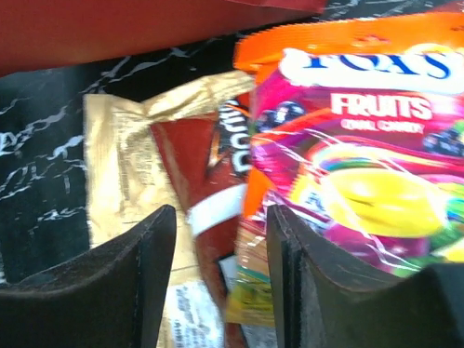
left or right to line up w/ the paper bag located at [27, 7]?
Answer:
left
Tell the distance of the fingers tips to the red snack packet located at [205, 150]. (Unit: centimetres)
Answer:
around 6.4 centimetres
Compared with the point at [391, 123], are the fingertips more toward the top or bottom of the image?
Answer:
bottom
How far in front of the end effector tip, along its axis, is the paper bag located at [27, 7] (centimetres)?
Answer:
around 6.1 centimetres
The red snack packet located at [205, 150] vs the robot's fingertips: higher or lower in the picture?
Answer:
higher
